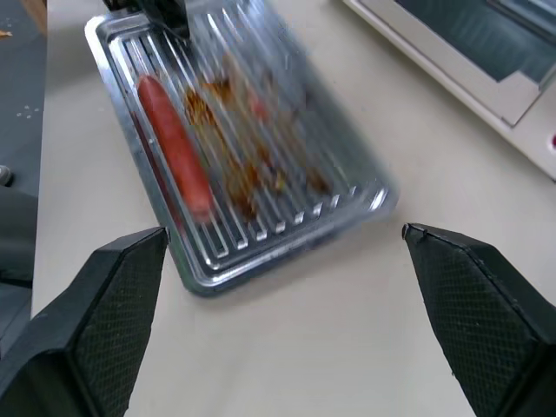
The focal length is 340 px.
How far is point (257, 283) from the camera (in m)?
0.192
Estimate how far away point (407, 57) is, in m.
0.305
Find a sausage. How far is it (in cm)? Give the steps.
Location: (192, 182)
Endpoints: (163, 153), (191, 141)
Apparent size = √((191 - 163)² + (153 - 141)²) = 30 px
Physical size ≈ 1.9 cm
Depth = focal length × physical size / apparent size = 340 × 1.9 / 30 = 21.5 cm
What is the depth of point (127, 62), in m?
0.274
